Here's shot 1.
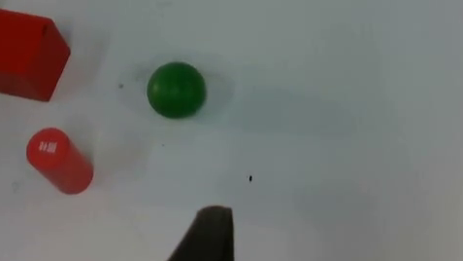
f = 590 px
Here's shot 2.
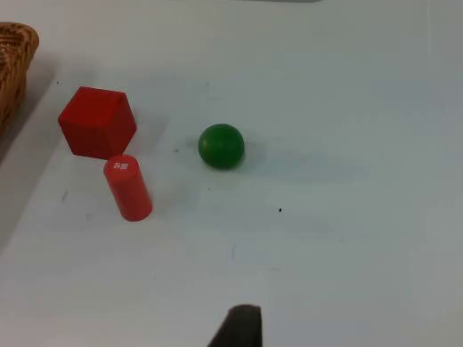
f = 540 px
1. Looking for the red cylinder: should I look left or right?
Left.
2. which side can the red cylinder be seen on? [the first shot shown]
Left.
